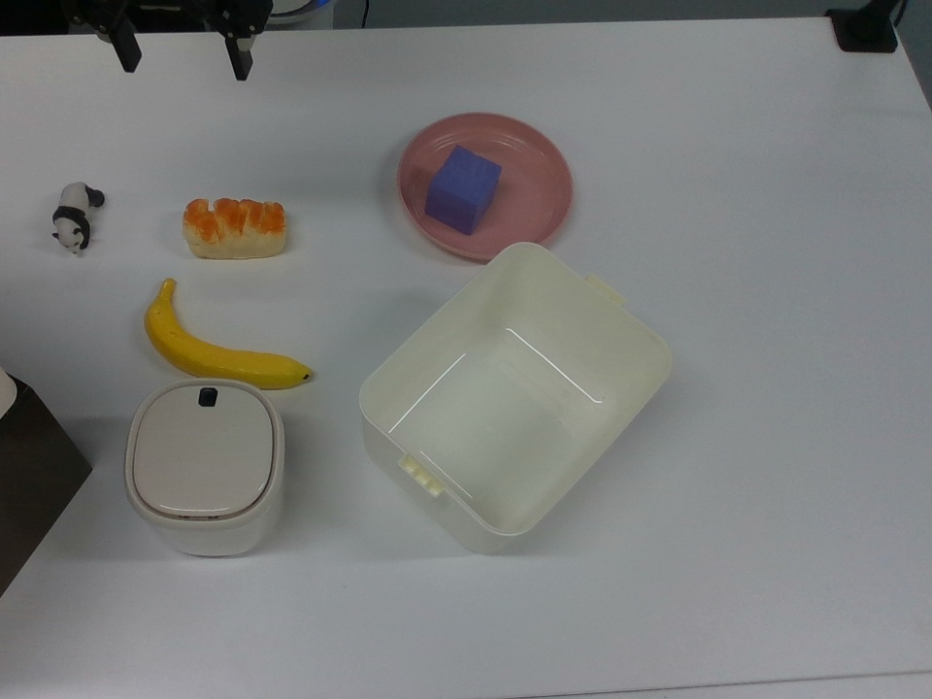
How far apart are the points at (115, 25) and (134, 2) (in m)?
0.04
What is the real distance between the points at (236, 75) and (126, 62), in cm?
8.9
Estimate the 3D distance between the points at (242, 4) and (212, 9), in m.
0.03
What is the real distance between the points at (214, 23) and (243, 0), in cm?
3.4
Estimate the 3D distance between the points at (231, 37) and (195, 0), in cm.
3.5
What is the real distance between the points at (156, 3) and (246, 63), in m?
0.07
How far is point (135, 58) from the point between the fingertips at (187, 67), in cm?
4.3
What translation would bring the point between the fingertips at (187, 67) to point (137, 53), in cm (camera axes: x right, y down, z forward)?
-4.1, -1.4, 1.0
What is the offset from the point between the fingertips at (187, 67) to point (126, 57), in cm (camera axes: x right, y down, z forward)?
-4.5, -0.5, -0.6
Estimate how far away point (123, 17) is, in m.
0.64
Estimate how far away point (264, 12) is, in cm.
59.9
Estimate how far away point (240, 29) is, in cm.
60.4
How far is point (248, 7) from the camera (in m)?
0.58
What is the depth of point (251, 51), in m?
0.63
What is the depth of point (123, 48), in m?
0.65
